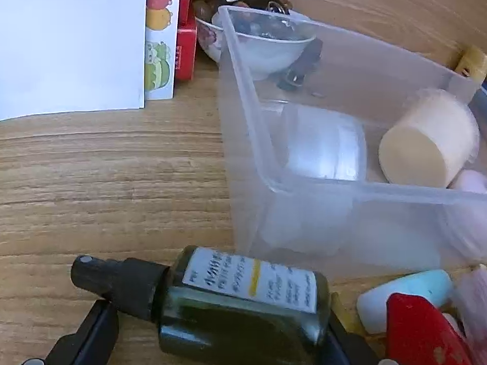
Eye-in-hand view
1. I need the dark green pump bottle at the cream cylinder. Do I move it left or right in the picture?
right
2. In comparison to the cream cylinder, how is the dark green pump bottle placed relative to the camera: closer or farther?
closer
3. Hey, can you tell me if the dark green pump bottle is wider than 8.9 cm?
No
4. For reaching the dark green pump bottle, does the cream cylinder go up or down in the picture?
down
